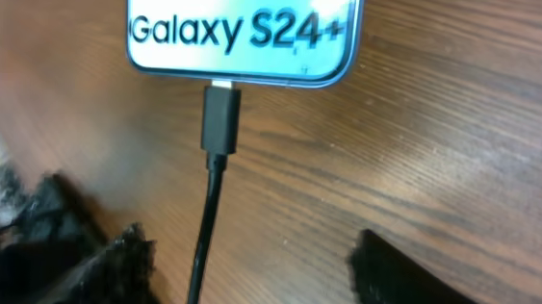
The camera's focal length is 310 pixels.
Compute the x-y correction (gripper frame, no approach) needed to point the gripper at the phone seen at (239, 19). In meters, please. left 0.005m, then up 0.063m
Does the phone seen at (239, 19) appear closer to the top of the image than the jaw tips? yes
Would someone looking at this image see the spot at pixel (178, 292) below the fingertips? yes
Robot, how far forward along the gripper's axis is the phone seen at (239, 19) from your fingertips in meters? ~0.013m
